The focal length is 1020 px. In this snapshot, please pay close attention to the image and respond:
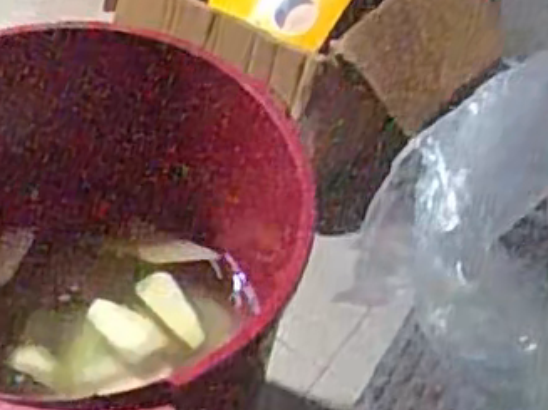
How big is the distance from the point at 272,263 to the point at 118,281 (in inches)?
7.05

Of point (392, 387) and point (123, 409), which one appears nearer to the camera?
point (392, 387)

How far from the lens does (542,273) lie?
0.669m

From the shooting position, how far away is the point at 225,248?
117.7 cm

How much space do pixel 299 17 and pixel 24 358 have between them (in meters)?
0.783

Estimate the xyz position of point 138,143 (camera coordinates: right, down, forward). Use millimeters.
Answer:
(-152, -70, 1134)

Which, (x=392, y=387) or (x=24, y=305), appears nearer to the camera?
(x=392, y=387)

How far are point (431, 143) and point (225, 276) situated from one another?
1.957 ft

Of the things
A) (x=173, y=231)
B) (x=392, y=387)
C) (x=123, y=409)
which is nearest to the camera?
(x=392, y=387)

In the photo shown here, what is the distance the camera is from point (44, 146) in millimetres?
1149

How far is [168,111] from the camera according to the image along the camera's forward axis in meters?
1.095

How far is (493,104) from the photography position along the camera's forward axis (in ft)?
2.087

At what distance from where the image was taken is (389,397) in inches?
23.88

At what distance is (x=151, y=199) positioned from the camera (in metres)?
1.169

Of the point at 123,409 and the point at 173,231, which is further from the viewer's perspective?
the point at 173,231

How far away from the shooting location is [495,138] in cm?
64.1

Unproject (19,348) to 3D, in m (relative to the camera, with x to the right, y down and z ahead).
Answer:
(-0.286, 0.162, 1.127)

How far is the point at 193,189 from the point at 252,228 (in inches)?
3.15

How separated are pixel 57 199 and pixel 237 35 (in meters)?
0.367

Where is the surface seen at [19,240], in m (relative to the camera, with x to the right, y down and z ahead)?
(-0.307, 0.043, 1.210)

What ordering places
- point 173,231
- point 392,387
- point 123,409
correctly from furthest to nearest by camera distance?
point 173,231 → point 123,409 → point 392,387

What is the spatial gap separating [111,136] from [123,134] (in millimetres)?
14

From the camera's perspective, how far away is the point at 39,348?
1.133 m
